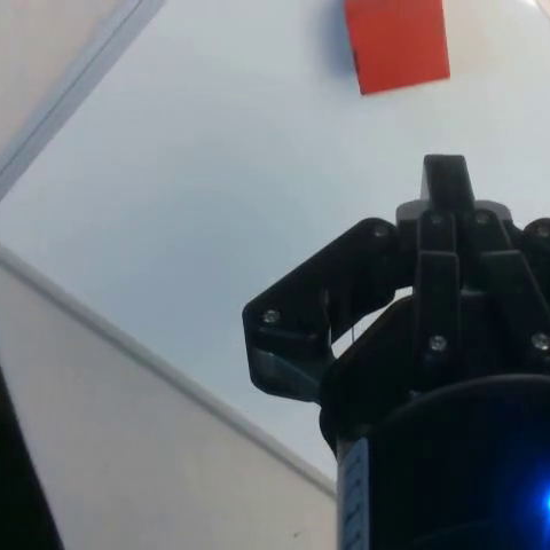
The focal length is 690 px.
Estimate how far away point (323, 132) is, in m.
0.443
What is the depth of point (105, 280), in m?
0.506
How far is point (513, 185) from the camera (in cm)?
45.9
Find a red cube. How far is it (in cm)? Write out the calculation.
Position in the image: (398, 34)
Edge pixels: (352, 47), (445, 35)
Size in the image = sqrt((445 - 352)**2 + (47 - 35)**2) = 94 px
Real size ~ 5.2 cm
Depth = focal length * real size / size in the image = 690 * 5.2 / 94 = 38.2 cm
